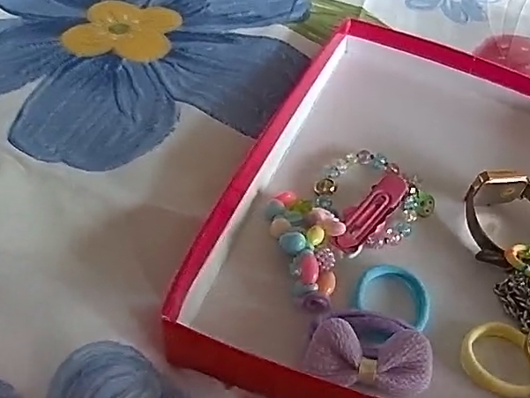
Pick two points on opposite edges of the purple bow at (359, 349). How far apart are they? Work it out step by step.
Physical size ≈ 4.7 cm
Endpoints: (310, 341), (431, 361)
Size in the image = √((431 − 310)² + (361 − 341)²) = 123 px
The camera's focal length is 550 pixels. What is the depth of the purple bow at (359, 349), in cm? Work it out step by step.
Depth = focal length × physical size / size in the image = 550 × 4.7 / 123 = 21.0 cm
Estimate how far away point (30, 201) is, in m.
0.22
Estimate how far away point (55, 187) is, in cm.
23.2
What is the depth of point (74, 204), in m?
0.23
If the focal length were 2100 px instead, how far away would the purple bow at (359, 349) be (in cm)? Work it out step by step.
Depth = focal length × physical size / size in the image = 2100 × 4.7 / 123 = 80.2 cm
